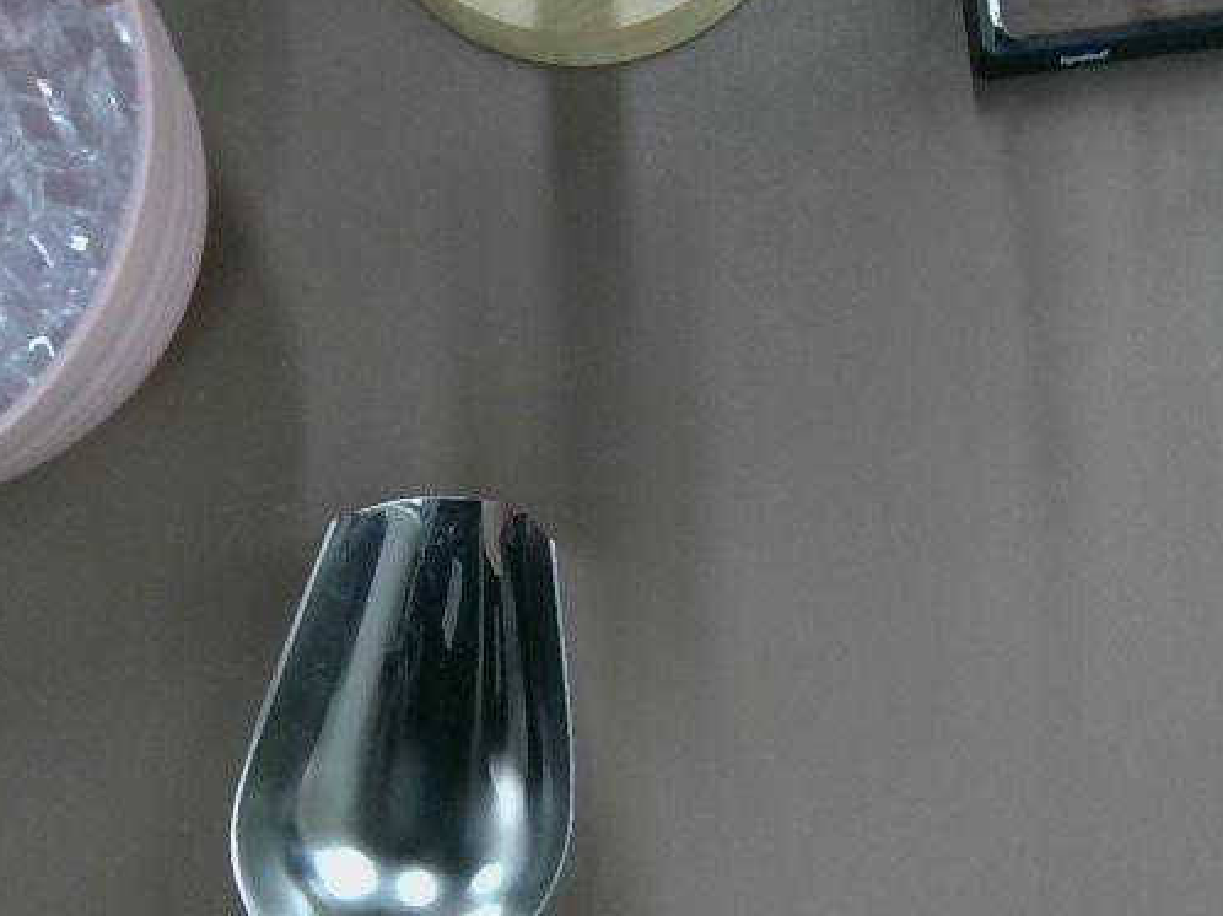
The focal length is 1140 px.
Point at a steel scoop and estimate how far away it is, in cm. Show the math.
Location: (406, 728)
Edge pixels: (232, 833), (570, 833)
Size in pixels = 570 − 232 = 338 px
True size ≈ 9.5 cm
Distance from the camera = focal length × true size / size in pixels = 1140 × 9.5 / 338 = 32.0 cm
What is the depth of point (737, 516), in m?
0.359
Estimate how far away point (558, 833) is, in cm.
32.2
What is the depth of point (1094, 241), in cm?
36.0
